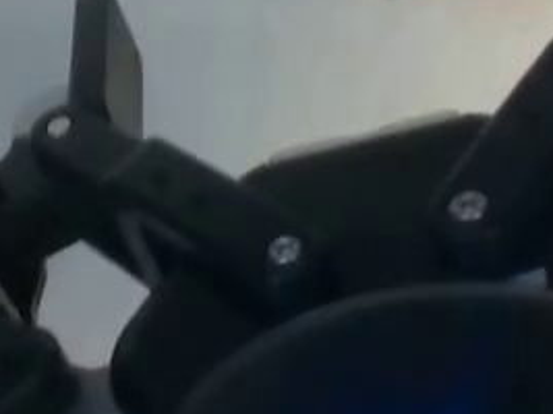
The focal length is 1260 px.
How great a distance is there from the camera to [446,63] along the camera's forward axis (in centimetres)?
36.9

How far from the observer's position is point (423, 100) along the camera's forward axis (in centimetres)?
37.7

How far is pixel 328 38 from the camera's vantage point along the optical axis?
14.28 inches

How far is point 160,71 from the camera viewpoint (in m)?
0.369

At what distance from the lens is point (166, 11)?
0.356 meters

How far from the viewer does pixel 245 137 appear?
38.4 cm

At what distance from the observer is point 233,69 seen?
369mm
